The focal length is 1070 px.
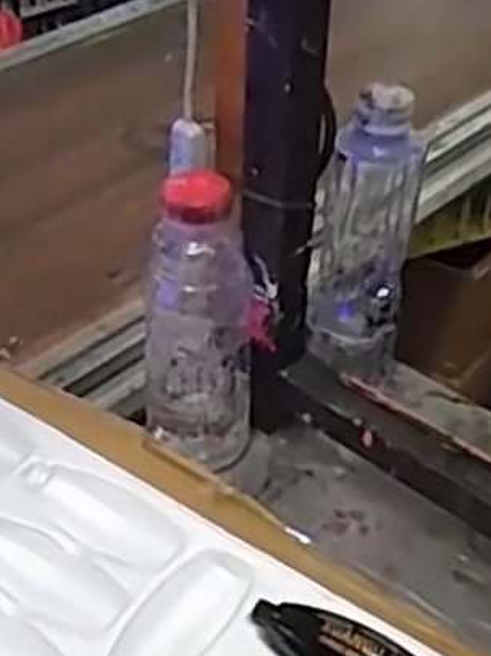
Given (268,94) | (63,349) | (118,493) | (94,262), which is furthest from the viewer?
(94,262)

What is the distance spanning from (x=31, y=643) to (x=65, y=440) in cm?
14.4

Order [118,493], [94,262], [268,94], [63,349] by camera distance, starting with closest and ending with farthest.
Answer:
1. [268,94]
2. [118,493]
3. [63,349]
4. [94,262]

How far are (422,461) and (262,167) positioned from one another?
0.196m

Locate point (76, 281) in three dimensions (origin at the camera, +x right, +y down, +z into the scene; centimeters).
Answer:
(-15.9, -4.3, 100.2)

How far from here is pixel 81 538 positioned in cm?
61.8

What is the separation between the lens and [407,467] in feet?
2.115

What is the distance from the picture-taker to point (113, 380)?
88.0 centimetres

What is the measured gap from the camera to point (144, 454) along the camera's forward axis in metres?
0.693

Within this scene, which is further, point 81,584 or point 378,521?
point 378,521

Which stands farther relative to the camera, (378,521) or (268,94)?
(378,521)

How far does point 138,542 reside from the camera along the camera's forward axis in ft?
2.014

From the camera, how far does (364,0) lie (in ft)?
5.197

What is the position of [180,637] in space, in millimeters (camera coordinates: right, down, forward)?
(-35, 163, 564)

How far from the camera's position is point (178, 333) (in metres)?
0.632

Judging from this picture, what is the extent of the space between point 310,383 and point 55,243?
16.48 inches

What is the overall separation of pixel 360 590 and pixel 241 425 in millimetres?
143

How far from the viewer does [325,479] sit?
2.285 ft

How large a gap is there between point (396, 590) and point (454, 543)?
0.056m

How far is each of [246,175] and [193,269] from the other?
0.062 m

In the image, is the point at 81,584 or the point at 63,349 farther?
the point at 63,349

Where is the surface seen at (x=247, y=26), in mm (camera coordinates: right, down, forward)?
(1, -160, 568)

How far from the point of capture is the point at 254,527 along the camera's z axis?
642 mm
